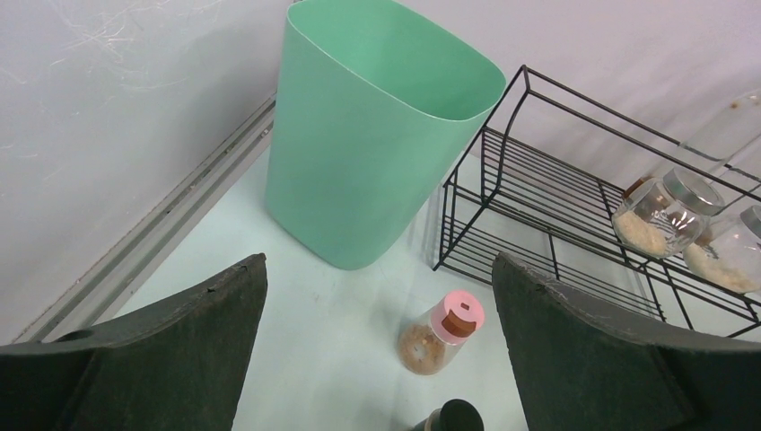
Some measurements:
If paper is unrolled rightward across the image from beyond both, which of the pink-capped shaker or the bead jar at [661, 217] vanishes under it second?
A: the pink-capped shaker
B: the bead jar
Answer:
B
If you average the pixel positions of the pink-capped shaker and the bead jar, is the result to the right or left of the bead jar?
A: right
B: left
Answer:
B
